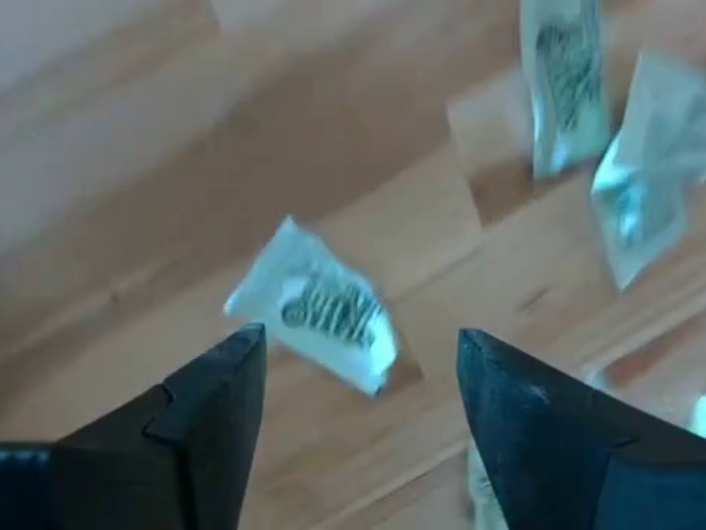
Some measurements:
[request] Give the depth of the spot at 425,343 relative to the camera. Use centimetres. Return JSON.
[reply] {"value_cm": 17}
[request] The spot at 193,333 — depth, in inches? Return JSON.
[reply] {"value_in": 6}
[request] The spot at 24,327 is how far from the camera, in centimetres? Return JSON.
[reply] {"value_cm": 13}
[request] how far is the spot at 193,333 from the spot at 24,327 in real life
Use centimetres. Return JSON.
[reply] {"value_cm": 5}
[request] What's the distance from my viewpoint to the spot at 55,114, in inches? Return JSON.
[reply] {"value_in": 4}
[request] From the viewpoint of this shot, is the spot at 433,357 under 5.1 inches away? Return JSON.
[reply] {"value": false}
